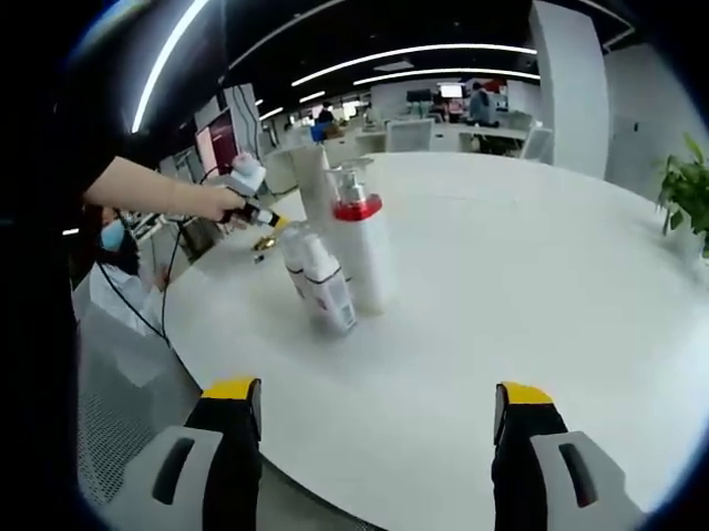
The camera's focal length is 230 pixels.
Range to the spot at (403,368)?

Around 20.8 cm.

What is the distance between the camera and the spot at (343,227)?

Around 20.7 cm.

depth from camera for the spot at (342,132)

Around 262.7 cm.

Does the gap between the lens and the spot at (264,358) exceed 15 cm? (yes/no)

Yes.

Where along the depth axis is the spot at (337,135), counting from the camera?

Around 262.2 cm.

Give me the range from the camera to the spot at (382,288).

Around 24.9 cm.

In the actual world, the spot at (382,288) is how far from the spot at (392,428)?

Around 14.3 cm.

Checking: how far is the spot at (392,428) from my camera right now?

Around 16.3 cm.

